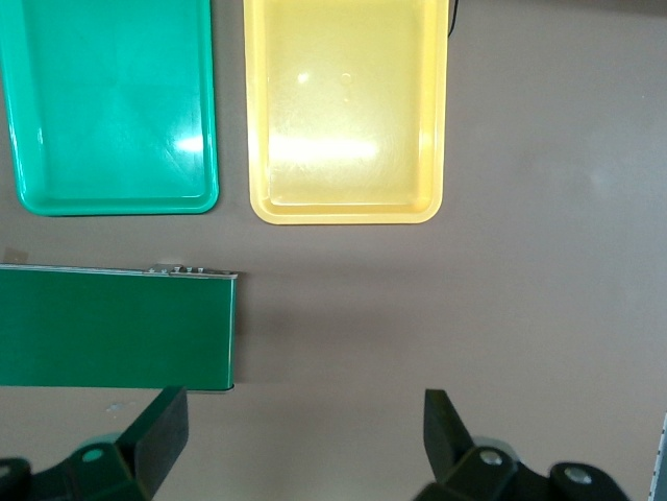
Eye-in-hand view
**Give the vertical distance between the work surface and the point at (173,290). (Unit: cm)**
Approx. 6.6 centimeters

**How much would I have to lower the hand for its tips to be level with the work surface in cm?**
Approx. 42.1 centimeters

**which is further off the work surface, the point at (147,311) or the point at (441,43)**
The point at (147,311)

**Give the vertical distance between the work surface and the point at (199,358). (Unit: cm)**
Approx. 6.5 centimeters

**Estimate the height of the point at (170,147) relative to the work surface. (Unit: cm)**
Approx. 0.0 centimeters

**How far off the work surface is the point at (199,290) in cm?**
Approx. 6.5 centimeters

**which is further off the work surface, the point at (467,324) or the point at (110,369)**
The point at (110,369)

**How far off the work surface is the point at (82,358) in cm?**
Approx. 6.8 centimeters

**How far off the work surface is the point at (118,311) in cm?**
Approx. 6.7 centimeters

